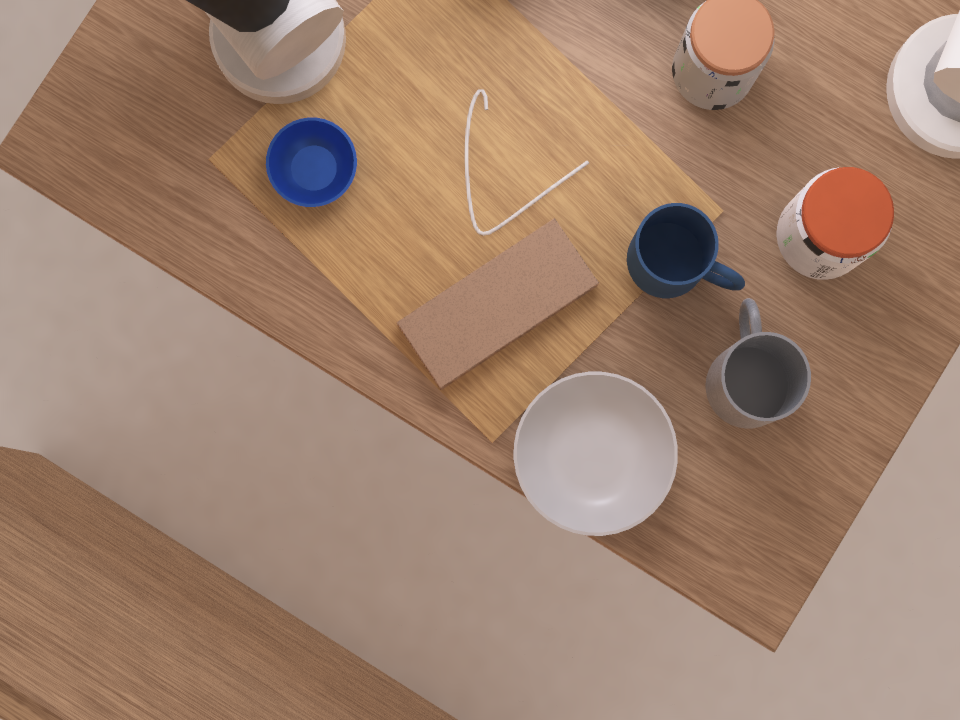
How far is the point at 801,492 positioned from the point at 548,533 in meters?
0.91

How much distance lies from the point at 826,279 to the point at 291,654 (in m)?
0.80

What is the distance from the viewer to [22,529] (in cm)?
174.0

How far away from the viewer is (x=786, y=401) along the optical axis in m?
1.65

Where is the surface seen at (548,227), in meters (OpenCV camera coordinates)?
(0.064, -0.125, 1.654)

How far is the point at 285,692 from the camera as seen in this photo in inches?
69.08

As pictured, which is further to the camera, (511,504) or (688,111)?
(511,504)

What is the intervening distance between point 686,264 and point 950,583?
1063 mm

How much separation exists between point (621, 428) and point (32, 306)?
1.20 metres

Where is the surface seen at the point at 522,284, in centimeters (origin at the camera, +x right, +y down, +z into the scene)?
(4.0, -7.1, 164.9)

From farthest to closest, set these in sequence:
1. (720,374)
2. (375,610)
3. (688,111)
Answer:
(375,610) → (688,111) → (720,374)

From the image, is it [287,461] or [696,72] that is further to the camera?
[287,461]

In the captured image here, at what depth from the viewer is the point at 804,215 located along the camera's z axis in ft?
5.10

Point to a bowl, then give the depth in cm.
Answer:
(595,453), 165.4 cm

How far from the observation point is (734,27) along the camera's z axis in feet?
5.13

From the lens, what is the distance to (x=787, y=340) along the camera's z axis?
1.56 m

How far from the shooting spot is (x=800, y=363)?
158.1 cm

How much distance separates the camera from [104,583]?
1.72 metres
